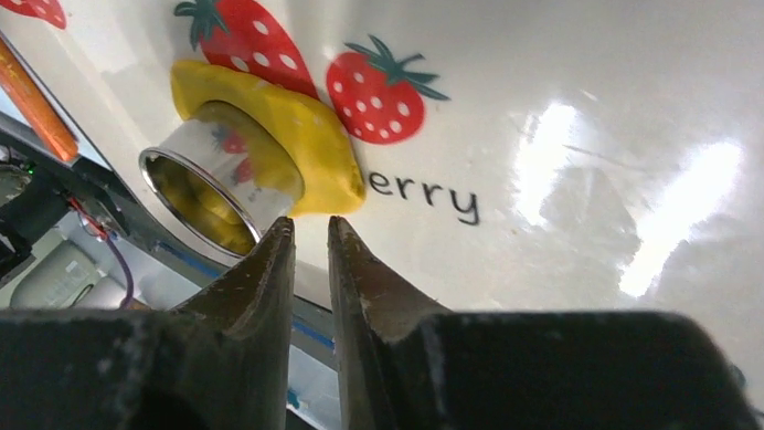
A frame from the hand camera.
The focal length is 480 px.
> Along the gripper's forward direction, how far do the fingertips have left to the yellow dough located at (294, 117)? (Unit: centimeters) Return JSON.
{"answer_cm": 3.3}
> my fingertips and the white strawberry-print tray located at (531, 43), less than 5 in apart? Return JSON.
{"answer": true}
